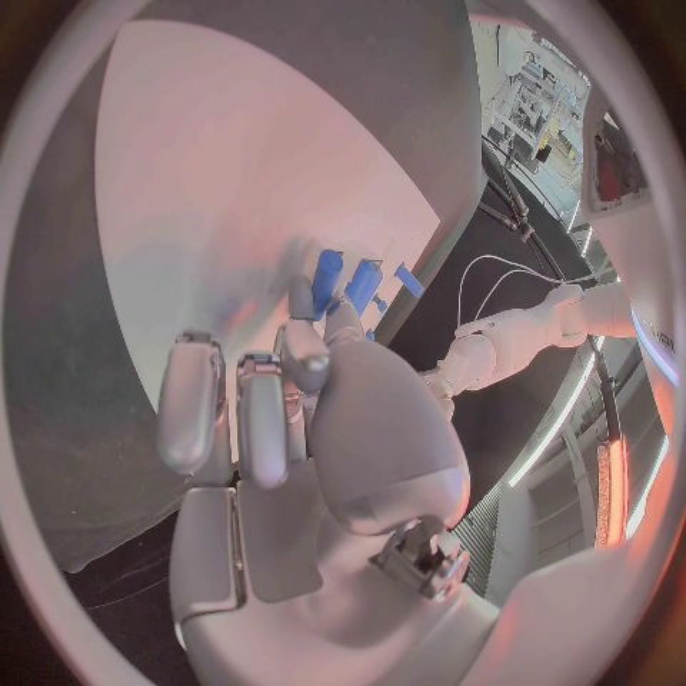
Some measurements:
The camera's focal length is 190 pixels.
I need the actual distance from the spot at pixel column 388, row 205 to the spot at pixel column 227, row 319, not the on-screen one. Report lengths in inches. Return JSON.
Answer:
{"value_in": 6.0}
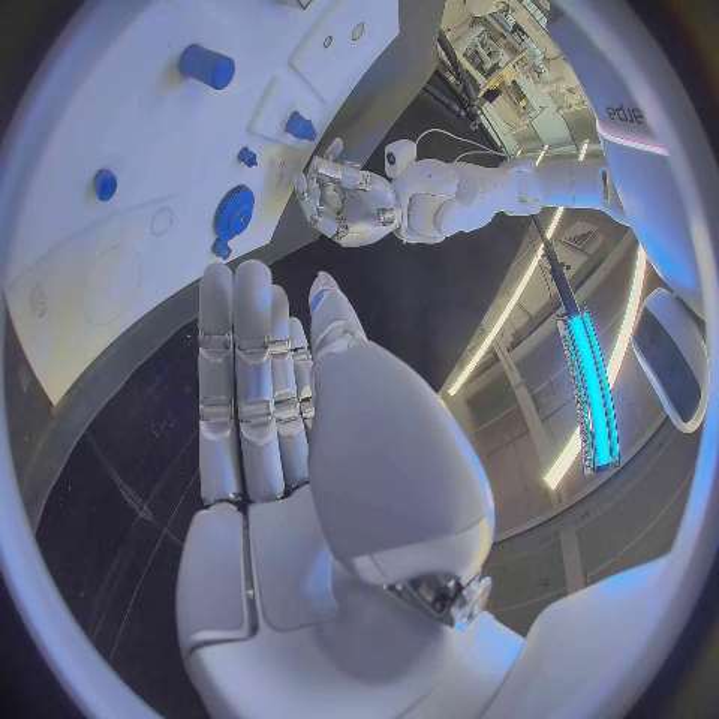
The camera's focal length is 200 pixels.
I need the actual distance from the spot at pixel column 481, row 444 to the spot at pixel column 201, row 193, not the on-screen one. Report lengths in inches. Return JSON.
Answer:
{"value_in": 110.9}
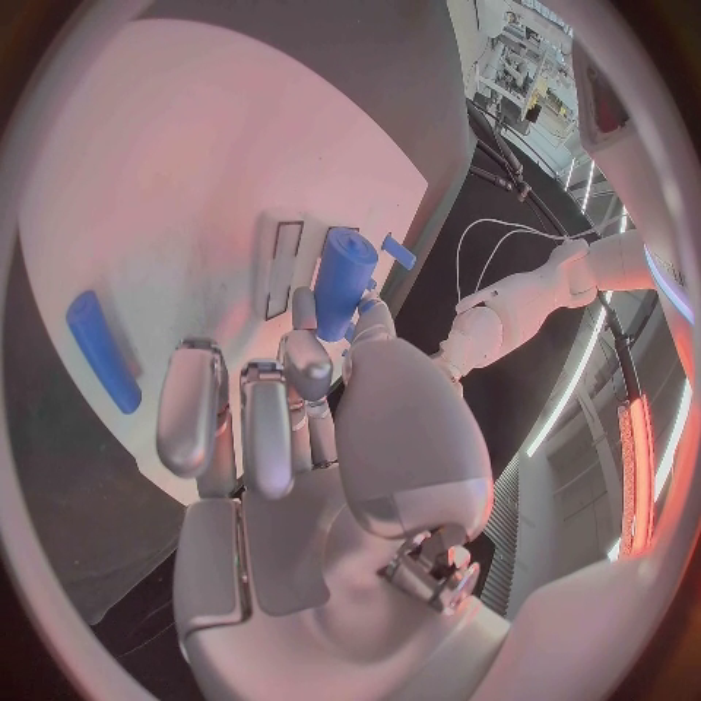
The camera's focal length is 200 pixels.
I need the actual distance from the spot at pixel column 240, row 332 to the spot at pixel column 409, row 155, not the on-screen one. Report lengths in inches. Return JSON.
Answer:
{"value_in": 8.8}
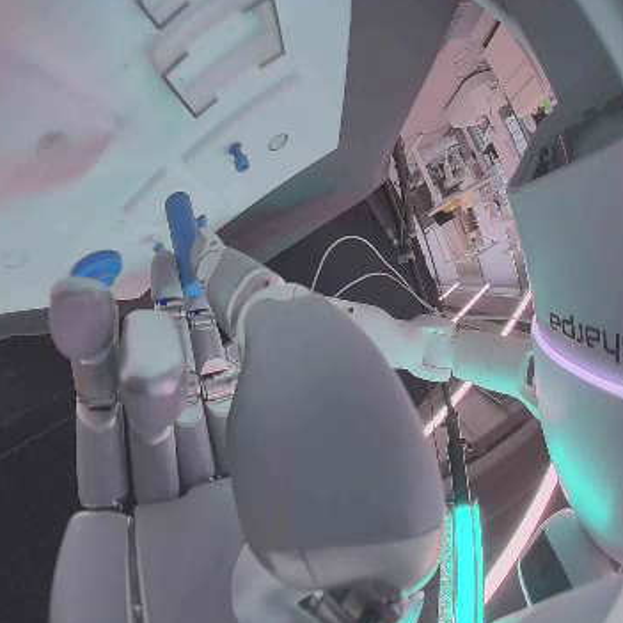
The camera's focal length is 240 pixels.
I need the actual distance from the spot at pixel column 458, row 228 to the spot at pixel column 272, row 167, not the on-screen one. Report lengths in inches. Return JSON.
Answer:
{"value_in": 127.9}
